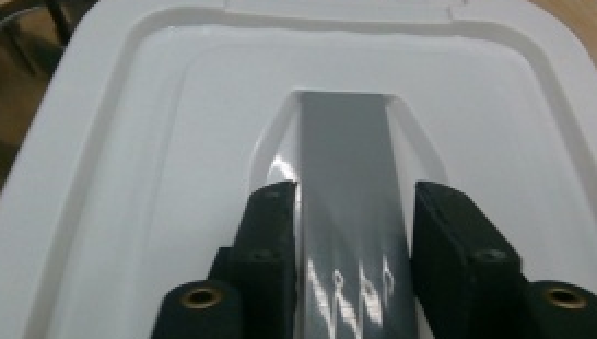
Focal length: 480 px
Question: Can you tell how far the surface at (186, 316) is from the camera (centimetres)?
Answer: 6.3 centimetres or so.

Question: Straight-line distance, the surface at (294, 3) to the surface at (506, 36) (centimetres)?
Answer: I'd say 8.6 centimetres.

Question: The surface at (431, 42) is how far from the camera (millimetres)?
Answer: 191 millimetres or so.

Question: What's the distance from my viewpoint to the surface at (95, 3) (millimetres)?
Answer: Looks like 196 millimetres.

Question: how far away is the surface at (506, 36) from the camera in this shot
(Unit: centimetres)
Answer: That's 18.8 centimetres.

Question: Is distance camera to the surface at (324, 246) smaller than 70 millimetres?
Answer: No

